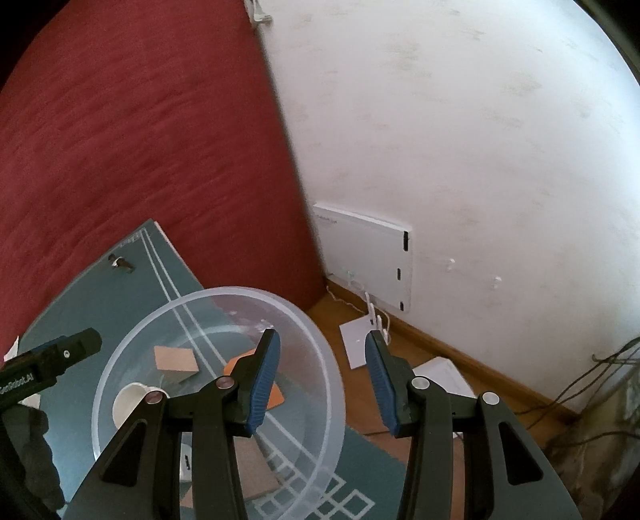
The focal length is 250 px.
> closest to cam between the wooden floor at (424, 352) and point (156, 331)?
Point (156, 331) is closer.
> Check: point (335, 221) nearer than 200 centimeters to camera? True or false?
True.
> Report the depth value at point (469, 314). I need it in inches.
I'd estimate 24.9 inches.
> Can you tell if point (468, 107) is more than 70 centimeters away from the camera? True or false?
False.
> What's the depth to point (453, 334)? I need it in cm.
The camera is 73.3 centimeters from point (453, 334).
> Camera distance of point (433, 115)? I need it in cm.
40.6 centimeters from the camera.
